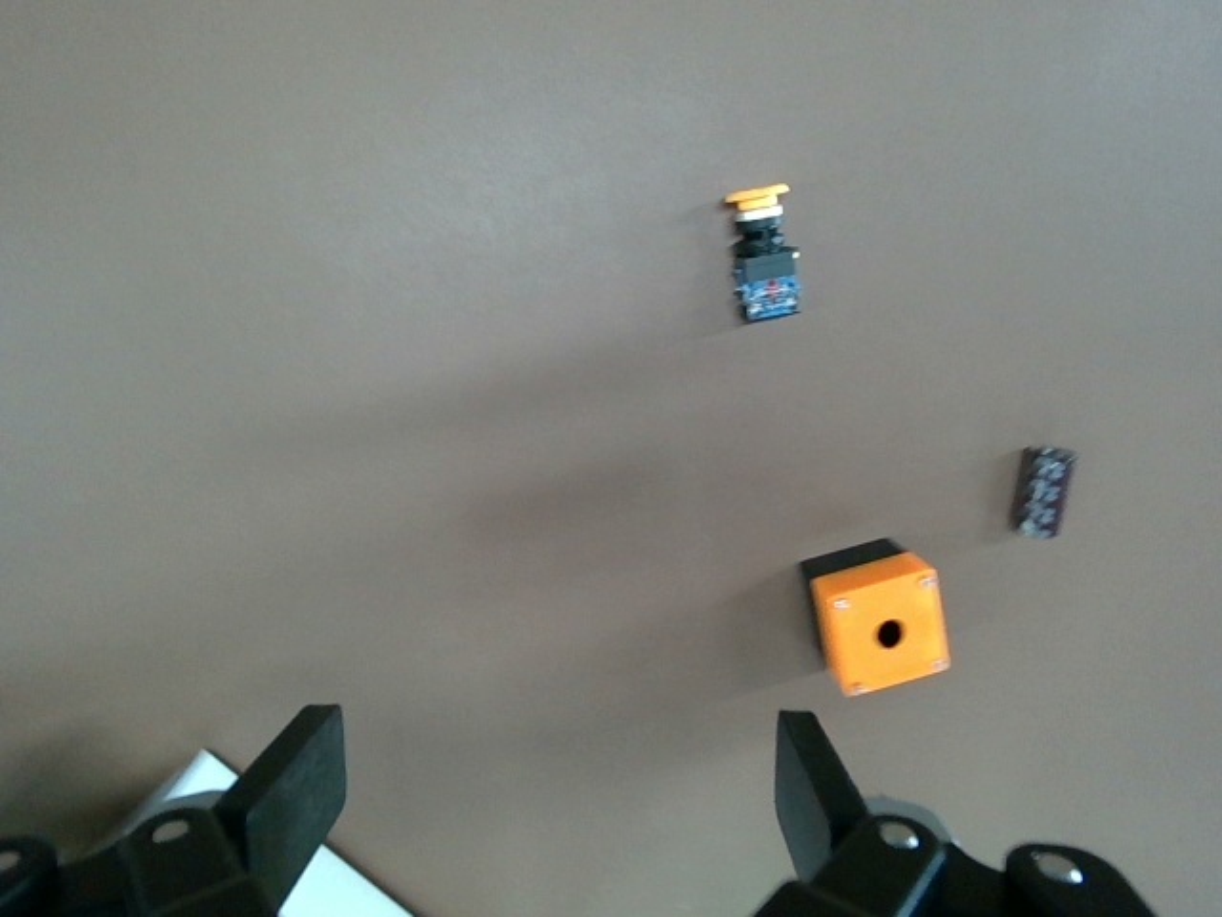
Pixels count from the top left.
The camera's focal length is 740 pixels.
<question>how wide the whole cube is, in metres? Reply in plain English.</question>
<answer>Somewhere near 0.081 m.</answer>
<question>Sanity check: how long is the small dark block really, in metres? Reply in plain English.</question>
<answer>Roughly 0.066 m at its longest.</answer>
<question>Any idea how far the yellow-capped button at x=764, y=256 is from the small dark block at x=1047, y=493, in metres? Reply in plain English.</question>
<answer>That's roughly 0.268 m.</answer>
